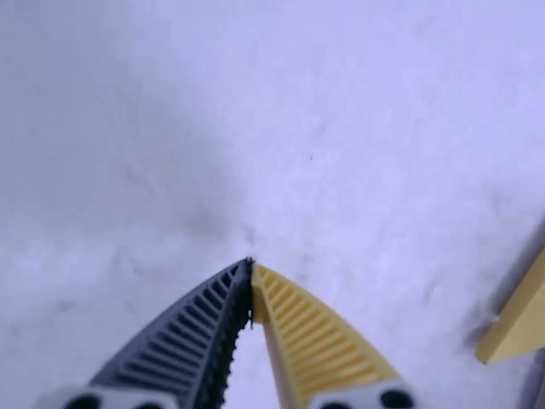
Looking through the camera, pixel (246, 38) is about 13.0 cm away.
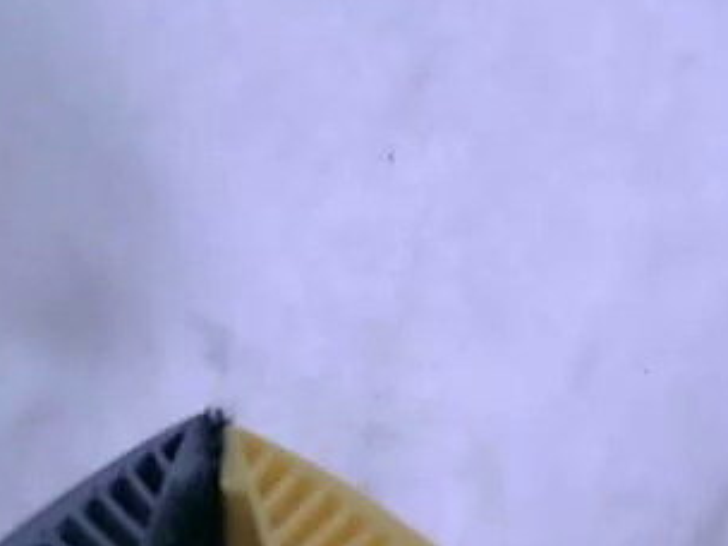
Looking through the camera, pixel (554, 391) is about 14.8 cm away.
